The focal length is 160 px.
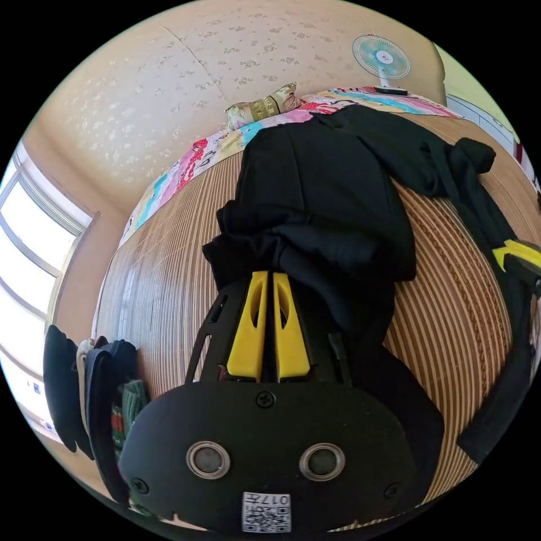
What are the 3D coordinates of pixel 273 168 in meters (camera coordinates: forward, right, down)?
(0.361, 0.002, -0.279)

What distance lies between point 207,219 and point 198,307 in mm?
249

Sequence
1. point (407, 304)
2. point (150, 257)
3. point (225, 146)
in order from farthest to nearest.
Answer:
point (225, 146), point (150, 257), point (407, 304)

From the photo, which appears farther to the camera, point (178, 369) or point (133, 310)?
point (133, 310)

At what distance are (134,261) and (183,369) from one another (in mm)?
649

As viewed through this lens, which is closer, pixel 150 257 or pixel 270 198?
pixel 270 198

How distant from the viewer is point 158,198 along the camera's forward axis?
2.929ft

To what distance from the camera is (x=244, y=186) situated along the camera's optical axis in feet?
1.210

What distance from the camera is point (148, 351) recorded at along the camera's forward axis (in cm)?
30.5

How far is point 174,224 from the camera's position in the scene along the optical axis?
0.500 meters

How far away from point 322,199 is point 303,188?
0.056 metres

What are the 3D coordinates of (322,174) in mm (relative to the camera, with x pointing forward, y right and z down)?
(285, 104, -211)

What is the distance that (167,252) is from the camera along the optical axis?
1.414 ft

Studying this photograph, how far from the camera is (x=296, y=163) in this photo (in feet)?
1.103

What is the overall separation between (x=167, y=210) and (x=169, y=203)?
5.5cm

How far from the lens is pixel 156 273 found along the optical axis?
41.8 centimetres

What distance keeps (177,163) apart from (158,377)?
69.20 inches

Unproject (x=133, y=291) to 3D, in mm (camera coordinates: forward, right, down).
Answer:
(470, -534, 61)

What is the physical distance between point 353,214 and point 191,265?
347 mm

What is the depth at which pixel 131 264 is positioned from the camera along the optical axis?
601 millimetres

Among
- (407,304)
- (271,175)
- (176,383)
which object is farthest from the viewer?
(271,175)

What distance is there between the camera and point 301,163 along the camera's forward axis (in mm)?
331

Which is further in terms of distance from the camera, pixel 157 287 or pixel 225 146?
pixel 225 146
